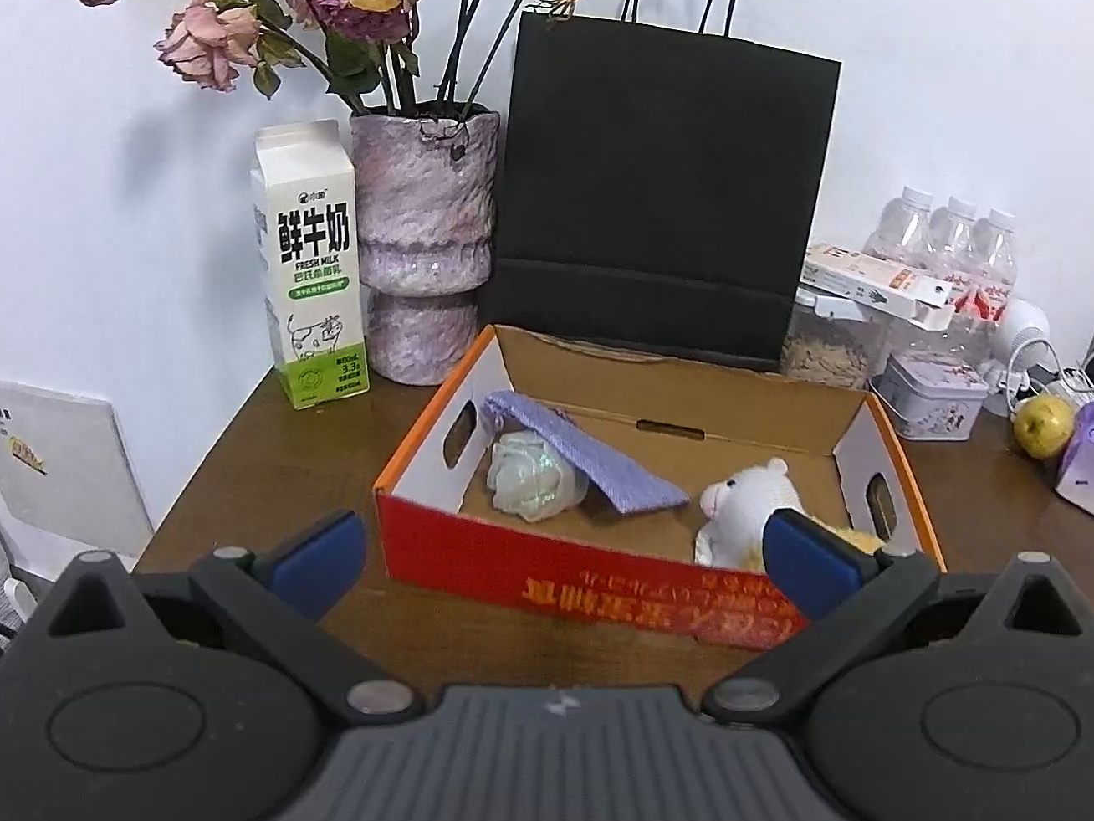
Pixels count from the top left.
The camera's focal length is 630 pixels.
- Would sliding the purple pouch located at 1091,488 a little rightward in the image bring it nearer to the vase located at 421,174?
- no
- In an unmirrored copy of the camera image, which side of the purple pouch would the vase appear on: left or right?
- left
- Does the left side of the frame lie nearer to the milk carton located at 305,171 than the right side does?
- yes
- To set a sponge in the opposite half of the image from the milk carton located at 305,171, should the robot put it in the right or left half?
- right
